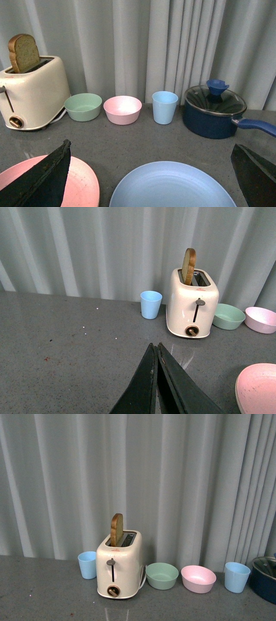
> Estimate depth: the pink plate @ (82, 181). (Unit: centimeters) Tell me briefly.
It's 38 cm away.
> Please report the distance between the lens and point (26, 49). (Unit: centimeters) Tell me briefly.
Somewhere near 54 cm.
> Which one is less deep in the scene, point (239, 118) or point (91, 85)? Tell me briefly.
Looks like point (239, 118).
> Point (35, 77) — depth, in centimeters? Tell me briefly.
The camera is 49 cm from point (35, 77).
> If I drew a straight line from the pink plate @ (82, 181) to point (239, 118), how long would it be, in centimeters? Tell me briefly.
Approximately 40 cm.
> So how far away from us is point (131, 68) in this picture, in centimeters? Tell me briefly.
63 cm from the camera.
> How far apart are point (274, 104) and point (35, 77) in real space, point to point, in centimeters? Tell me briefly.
Estimated: 75 cm.
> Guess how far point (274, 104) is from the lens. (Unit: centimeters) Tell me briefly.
Point (274, 104) sits about 66 cm away.
